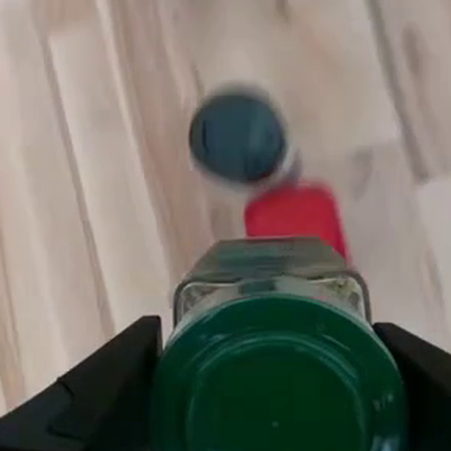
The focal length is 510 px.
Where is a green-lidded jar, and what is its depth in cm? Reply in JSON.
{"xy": [279, 409], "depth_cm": 8.2}
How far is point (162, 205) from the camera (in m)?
0.359
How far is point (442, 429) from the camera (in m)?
0.076
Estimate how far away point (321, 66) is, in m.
0.331
